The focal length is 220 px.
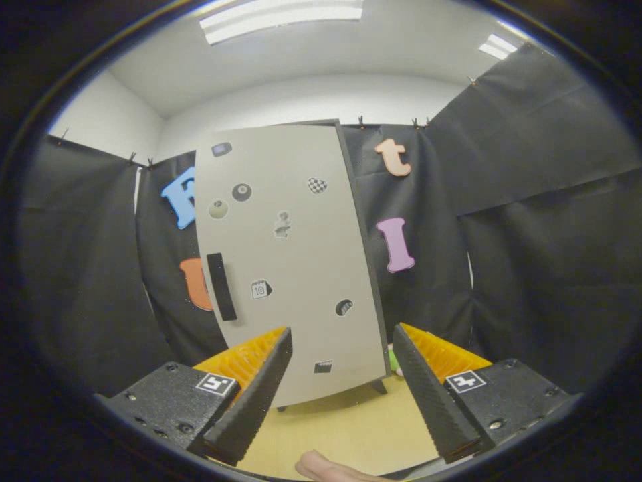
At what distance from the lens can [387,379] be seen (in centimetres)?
59.2

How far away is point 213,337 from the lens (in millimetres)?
870

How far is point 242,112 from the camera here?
1.18 metres

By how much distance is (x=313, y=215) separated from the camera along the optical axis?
479 mm

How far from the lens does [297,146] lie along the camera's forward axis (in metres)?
0.48

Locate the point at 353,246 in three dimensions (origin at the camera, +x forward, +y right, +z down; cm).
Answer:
(50.5, 7.6, 1.3)

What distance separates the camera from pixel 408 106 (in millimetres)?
1150

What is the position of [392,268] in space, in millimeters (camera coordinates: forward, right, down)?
(1051, 362, 159)

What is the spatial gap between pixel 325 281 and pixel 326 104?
4.419 feet

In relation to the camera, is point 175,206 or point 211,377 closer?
point 211,377

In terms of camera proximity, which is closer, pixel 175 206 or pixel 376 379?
pixel 376 379

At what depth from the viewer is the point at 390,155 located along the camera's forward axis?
1.10 metres

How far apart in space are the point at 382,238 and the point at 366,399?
0.85 metres

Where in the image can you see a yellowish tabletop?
(335, 419)

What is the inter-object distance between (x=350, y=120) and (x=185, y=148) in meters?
1.16

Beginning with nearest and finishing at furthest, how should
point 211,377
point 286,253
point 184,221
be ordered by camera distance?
point 211,377
point 286,253
point 184,221

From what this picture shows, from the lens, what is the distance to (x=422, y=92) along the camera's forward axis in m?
1.16
